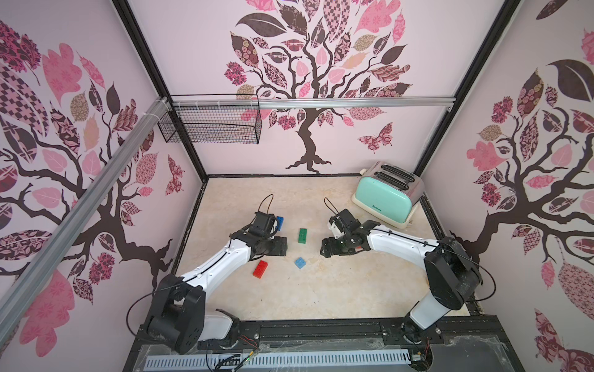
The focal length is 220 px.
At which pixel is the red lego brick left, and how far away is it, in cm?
(259, 271), 88.0 cm
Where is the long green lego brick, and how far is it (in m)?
(303, 233), 0.991 m
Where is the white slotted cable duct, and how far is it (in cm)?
(398, 357), 71.8 cm
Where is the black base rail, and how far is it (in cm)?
(476, 335), 75.5 cm
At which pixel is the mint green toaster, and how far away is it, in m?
(392, 194), 0.925 m
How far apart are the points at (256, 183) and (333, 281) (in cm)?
64.5
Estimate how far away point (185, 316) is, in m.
0.413
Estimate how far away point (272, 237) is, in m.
0.792
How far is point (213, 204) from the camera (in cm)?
111.6
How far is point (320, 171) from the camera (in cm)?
127.0
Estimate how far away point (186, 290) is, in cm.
44.9
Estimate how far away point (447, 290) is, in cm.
46.1
